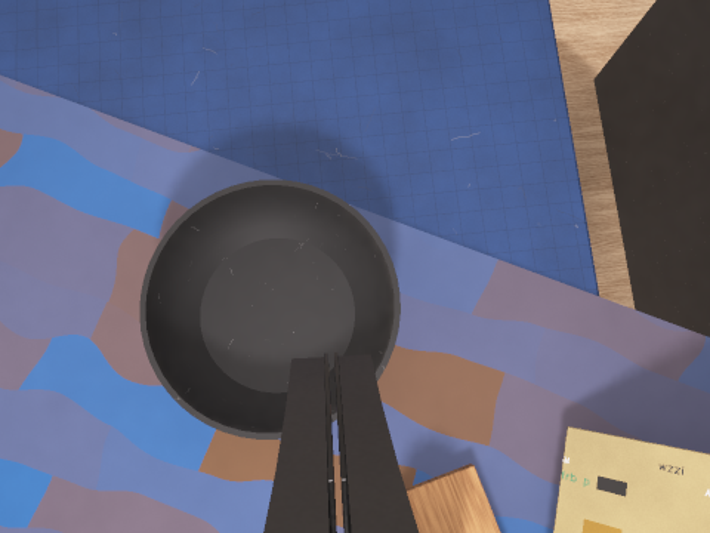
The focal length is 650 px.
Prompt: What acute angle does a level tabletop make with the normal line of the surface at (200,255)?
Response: approximately 41°

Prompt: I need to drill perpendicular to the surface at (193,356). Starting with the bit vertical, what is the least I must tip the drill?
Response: approximately 45°

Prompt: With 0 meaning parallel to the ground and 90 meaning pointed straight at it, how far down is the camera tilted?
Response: approximately 79°

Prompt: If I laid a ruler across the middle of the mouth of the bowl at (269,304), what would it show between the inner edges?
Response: approximately 131 millimeters

